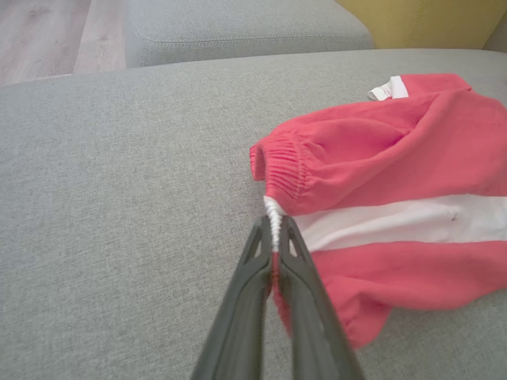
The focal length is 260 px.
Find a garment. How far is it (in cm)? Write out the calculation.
Position in the image: (411, 159)
Edge pixels: (385, 99), (465, 304)
Apparent size = sqrt((465 - 385)^2 + (304 - 99)^2) = 220 px
Real size: about 15.6 cm
Depth = focal length * real size / apparent size = 260 * 15.6 / 220 = 18.4 cm
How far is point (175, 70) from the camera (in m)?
0.317
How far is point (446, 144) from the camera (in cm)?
18.8
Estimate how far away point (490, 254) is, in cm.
16.2
